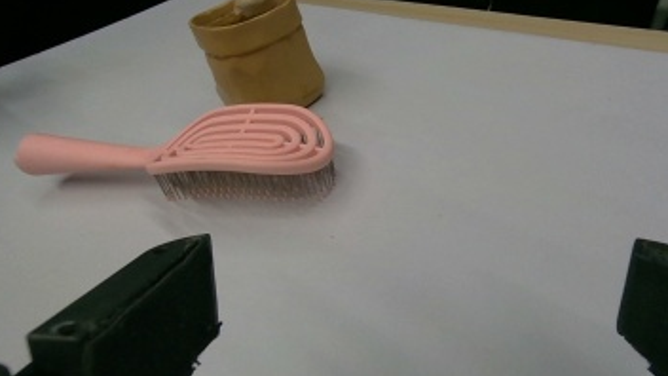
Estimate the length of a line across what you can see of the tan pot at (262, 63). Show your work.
Actual span ≈ 7.4 cm
Edges: (212, 74), (306, 38)
Span in pixels = sqrt((306 - 212)^2 + (74 - 38)^2) = 101 px
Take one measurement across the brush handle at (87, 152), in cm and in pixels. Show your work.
Actual span ≈ 2.1 cm
Edges: (87, 141), (87, 171)
Span in pixels = 171 - 141 = 30 px
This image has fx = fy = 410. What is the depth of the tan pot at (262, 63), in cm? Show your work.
Distance from the camera = focal length * actual span / span in pixels = 410 * 7.4 / 101 = 30.0 cm
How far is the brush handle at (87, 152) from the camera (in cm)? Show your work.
Distance from the camera = focal length * actual span / span in pixels = 410 * 2.1 / 30 = 28.7 cm
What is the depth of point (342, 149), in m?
0.288
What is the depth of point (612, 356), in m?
0.161
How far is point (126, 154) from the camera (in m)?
0.272
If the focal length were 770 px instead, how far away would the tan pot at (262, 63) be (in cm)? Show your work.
Distance from the camera = focal length * actual span / span in pixels = 770 * 7.4 / 101 = 56.4 cm
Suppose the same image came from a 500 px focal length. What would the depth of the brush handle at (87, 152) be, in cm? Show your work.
Distance from the camera = focal length * actual span / span in pixels = 500 * 2.1 / 30 = 35.0 cm
